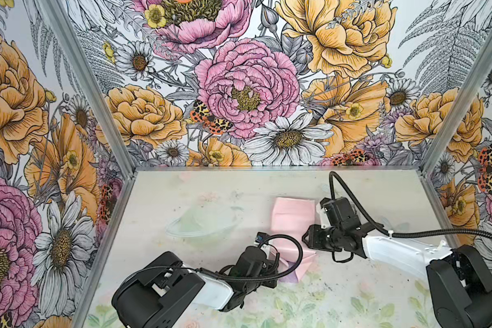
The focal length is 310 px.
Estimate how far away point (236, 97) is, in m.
1.052
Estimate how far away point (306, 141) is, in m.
1.197
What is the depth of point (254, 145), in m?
1.201
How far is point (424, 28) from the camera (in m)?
0.893
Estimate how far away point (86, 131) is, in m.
0.999
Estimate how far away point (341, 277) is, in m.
0.951
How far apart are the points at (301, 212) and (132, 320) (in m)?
0.644
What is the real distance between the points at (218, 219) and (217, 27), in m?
0.596
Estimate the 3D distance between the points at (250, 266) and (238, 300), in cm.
8.2
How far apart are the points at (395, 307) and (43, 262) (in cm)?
94.9
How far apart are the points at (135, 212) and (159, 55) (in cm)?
53.5
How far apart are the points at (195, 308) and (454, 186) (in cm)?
97.3
